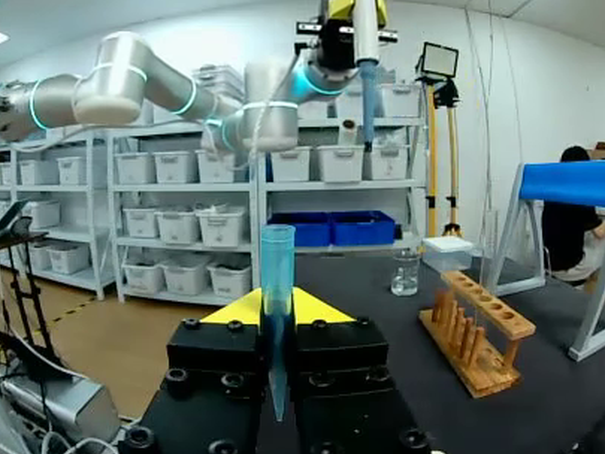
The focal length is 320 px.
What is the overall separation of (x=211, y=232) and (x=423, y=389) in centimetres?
187.8

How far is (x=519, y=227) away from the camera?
2.519m

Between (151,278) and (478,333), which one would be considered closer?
(478,333)

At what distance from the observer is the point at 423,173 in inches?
87.28

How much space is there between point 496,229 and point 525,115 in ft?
10.013

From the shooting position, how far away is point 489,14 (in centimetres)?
225.6

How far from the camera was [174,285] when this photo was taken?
2.226 metres

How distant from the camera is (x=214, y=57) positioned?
2.438 meters

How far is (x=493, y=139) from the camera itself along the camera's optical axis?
246.9 centimetres

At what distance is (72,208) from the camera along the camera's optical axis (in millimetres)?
2628

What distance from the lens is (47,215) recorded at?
2.338m

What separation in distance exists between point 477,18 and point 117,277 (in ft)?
13.470

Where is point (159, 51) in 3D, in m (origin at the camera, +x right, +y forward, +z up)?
(-1.367, 2.438, 1.640)

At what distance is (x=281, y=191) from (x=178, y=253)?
3.356ft

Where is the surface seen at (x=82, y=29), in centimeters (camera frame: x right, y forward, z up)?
(-233.9, 224.0, 201.6)

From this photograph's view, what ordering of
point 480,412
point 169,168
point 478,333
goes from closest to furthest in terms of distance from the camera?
point 480,412, point 478,333, point 169,168

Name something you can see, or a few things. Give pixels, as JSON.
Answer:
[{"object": "beaker", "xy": [404, 271]}]

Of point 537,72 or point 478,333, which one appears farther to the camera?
point 537,72
